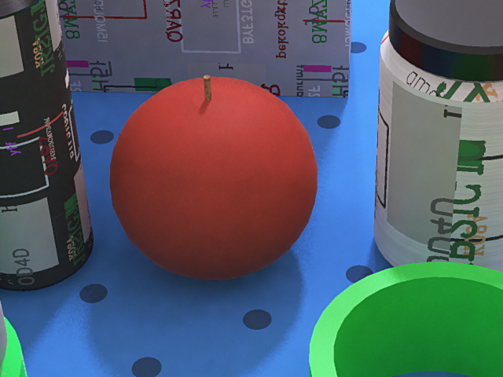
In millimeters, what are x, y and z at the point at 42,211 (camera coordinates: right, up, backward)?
(-82, -9, -468)

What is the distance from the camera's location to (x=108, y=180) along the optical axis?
0.552 metres

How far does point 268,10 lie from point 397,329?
19.6 centimetres

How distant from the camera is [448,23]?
16.79 inches

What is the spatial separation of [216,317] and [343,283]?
0.055 meters

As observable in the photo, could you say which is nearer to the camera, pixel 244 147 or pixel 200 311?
pixel 244 147

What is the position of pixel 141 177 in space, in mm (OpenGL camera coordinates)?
(-41, 4, -454)

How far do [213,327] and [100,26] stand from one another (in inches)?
7.17

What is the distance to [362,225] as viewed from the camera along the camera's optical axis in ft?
1.706

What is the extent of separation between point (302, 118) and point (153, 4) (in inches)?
3.55

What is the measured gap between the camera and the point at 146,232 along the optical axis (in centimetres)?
46.1

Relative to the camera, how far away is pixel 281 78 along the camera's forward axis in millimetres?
593

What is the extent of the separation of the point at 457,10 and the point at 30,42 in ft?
0.503

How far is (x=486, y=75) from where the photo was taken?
419 mm

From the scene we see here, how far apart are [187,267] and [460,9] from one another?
14.2 centimetres

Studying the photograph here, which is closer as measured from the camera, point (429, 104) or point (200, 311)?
point (429, 104)

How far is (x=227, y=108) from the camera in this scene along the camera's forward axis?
458mm

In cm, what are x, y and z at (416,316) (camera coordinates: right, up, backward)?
(5.9, -4.6, -43.4)

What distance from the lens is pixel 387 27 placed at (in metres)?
0.649

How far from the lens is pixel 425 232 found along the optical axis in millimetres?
466

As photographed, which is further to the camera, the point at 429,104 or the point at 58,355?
the point at 58,355
